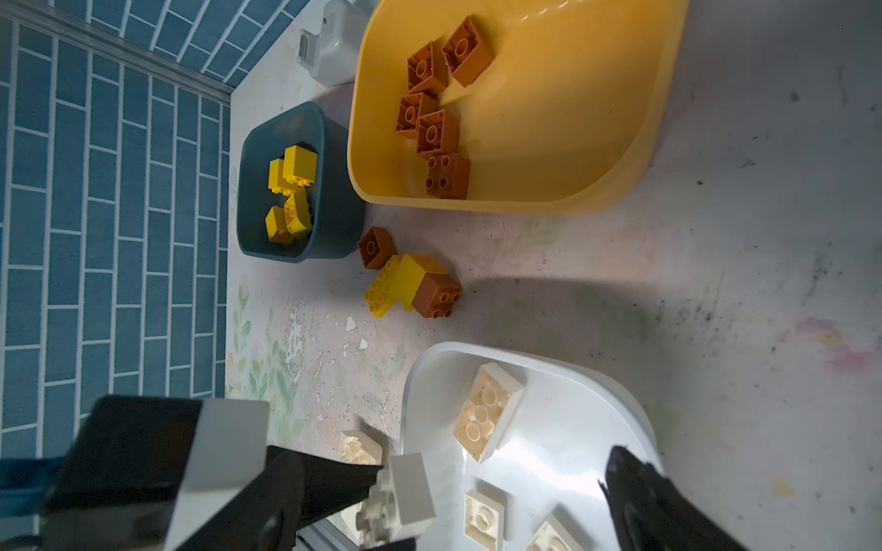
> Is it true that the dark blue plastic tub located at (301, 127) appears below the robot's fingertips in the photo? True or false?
false
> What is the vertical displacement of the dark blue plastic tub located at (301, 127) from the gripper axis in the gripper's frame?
up: 8 centimeters
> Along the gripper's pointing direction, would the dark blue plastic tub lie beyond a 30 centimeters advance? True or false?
true
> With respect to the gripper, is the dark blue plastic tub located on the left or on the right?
left
